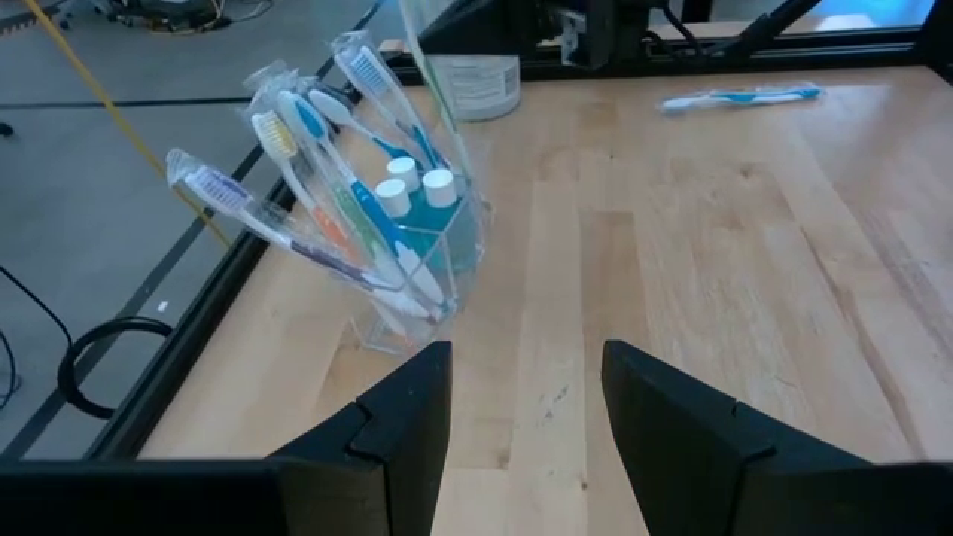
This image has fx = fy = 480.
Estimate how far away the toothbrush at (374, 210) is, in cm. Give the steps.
Actual size ~ 16.3 cm
Endpoints: (298, 103), (439, 302)
Size in the image = sqrt((439 - 298)**2 + (302 - 103)**2) = 244 px
Depth = focal length * actual size / size in the image = 480 * 16.3 / 244 = 32.1 cm
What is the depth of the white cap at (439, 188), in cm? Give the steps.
Actual size ~ 2.7 cm
Endpoints: (436, 170), (443, 207)
Size in the image = sqrt((443 - 436)**2 + (207 - 170)**2) = 38 px
Depth = focal length * actual size / size in the image = 480 * 2.7 / 38 = 34.1 cm
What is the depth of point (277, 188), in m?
0.506
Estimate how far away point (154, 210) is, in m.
2.078
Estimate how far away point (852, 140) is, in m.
0.491
